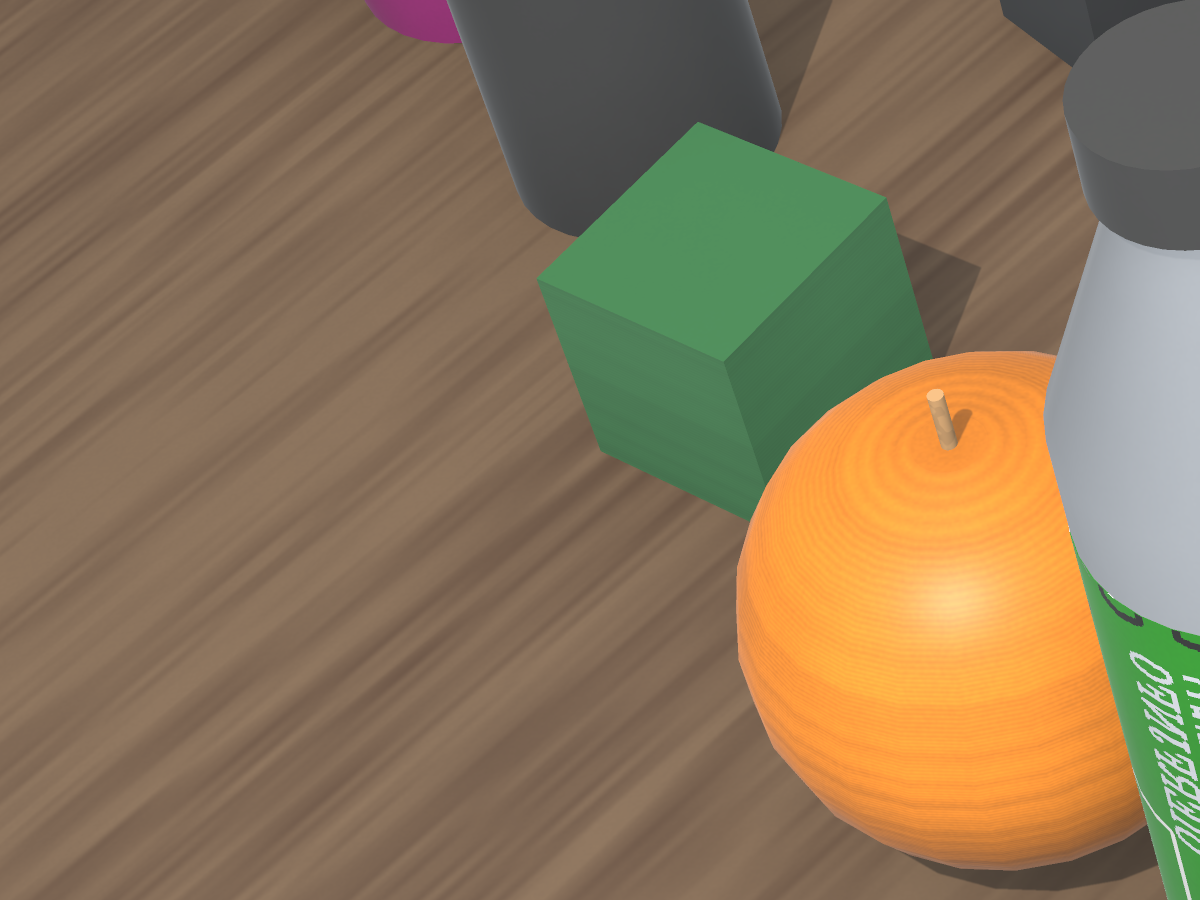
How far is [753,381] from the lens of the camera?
0.690 m

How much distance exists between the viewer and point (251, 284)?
2.597 feet

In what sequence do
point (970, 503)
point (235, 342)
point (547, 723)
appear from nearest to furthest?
point (970, 503) → point (547, 723) → point (235, 342)

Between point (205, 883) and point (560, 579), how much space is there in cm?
8.0

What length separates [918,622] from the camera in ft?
1.981

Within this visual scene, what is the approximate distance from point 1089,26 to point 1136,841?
0.566 feet

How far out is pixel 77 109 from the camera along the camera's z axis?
0.842 m

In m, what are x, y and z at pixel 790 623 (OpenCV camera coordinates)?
(0.027, 0.025, 0.617)

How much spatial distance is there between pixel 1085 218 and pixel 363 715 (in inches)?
6.09

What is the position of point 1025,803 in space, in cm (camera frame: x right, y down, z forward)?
(6.1, 5.1, 61.1)

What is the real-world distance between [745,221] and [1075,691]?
13.2cm

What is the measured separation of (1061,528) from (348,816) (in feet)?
0.482

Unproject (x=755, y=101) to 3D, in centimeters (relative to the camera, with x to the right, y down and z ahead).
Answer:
(2.8, -6.3, 77.0)

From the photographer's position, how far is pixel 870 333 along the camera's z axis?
27.94 inches

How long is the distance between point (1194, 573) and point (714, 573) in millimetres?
190

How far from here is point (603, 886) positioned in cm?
66.9

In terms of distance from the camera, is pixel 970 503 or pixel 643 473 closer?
pixel 970 503

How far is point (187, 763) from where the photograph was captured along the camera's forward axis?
71.1 centimetres

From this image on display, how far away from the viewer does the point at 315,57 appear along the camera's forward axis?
83.4cm

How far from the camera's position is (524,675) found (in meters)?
0.705

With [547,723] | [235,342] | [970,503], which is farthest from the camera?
[235,342]

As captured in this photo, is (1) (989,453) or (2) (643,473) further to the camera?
(2) (643,473)
